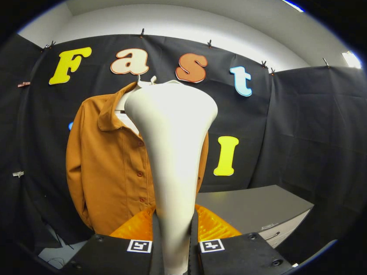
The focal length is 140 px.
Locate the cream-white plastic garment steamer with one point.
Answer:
[174,146]

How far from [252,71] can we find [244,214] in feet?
3.688

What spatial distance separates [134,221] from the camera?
9.2 centimetres

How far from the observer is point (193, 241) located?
67 millimetres

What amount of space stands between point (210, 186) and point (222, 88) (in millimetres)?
778

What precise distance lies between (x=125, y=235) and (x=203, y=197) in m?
0.505

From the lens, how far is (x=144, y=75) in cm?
75.5

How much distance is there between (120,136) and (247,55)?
124.0 cm

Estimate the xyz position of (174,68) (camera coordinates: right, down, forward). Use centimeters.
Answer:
(-5.0, -49.6, 80.4)

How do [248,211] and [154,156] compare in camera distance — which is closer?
[154,156]

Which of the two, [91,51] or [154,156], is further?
[91,51]

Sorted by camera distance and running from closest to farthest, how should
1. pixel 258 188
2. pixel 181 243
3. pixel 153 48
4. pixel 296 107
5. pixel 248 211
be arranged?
pixel 181 243
pixel 248 211
pixel 258 188
pixel 153 48
pixel 296 107

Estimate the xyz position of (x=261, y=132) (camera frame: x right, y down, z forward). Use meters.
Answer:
(0.619, -0.050, 1.022)

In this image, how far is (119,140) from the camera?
1.176ft

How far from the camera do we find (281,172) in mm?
929

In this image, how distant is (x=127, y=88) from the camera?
1.241 feet

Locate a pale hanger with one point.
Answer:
(144, 83)

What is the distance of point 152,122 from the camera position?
0.109 m

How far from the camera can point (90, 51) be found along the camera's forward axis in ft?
2.065

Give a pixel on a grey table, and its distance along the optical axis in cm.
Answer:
(265, 208), 41.3 cm
